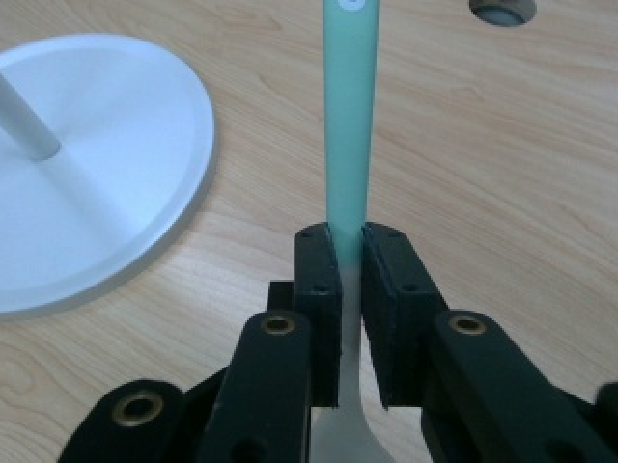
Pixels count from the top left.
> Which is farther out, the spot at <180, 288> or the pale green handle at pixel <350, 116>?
The spot at <180, 288>
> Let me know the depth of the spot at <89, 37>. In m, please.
About 0.302 m
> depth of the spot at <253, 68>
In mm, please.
About 295 mm
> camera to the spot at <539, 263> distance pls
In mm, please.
About 220 mm
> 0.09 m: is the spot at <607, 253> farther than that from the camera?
Yes
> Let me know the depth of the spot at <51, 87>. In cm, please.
About 28.1 cm
